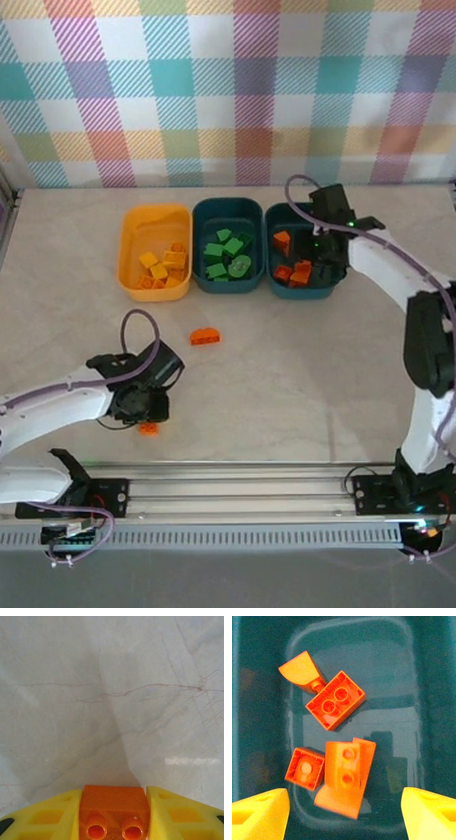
Depth of the small orange brick @ (114, 801) from the viewer, in metres? Reply in plain English.
=> The small orange brick @ (114, 801) sits 0.08 metres from the camera.
